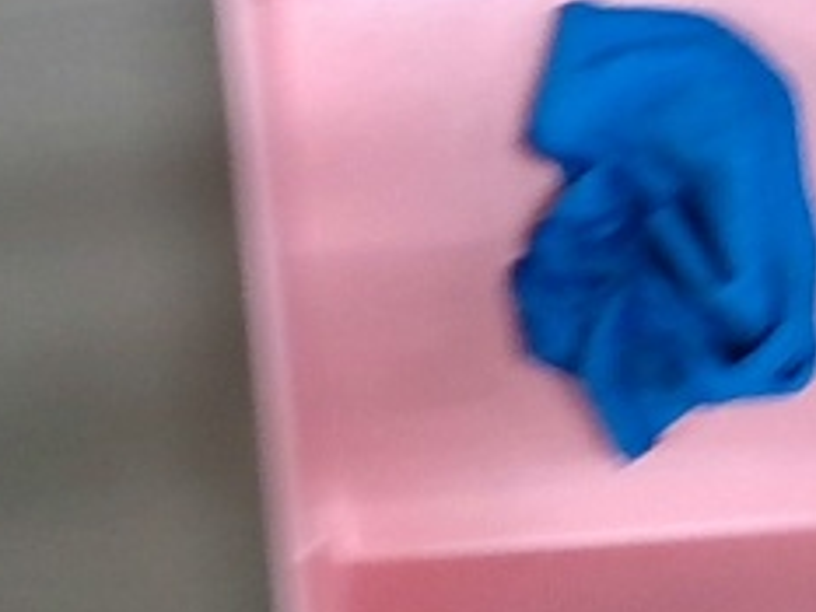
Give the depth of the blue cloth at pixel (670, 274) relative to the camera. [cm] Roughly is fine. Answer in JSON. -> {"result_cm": 45}
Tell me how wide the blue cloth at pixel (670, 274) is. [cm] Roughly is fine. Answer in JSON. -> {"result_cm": 9}
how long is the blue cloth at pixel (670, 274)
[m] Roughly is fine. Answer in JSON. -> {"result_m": 0.14}
